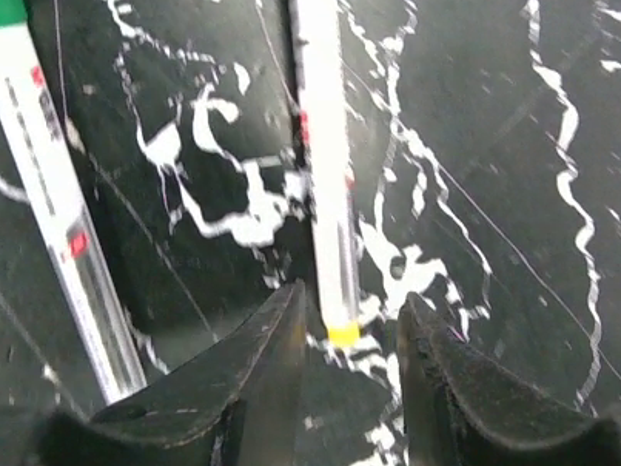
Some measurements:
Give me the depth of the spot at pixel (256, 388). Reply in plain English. It's 3.5 in away.
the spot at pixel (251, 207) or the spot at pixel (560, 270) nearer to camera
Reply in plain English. The nearer one is the spot at pixel (251, 207).
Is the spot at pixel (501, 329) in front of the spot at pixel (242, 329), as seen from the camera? No.
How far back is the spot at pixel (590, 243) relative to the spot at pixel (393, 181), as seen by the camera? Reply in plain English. Depth difference is 1.2 in.
